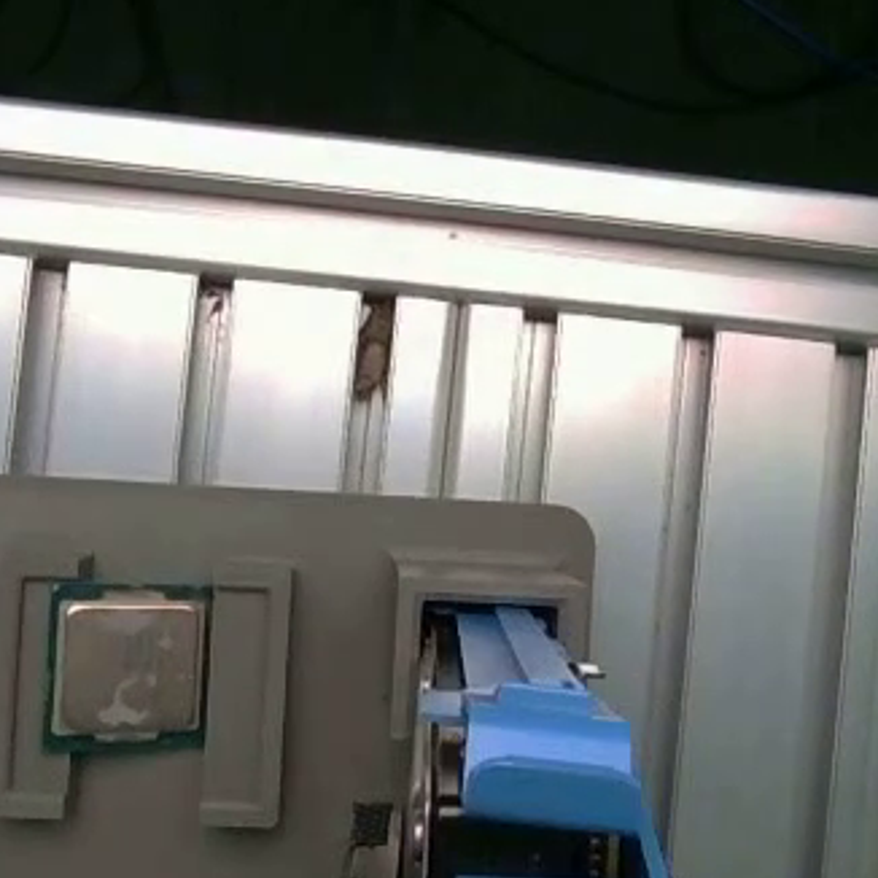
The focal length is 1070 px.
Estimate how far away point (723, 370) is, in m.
0.267
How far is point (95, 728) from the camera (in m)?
0.237
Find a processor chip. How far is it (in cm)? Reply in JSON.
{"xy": [125, 642], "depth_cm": 23.7}
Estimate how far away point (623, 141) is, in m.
1.100
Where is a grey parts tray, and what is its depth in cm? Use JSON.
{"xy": [36, 849], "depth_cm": 24.1}
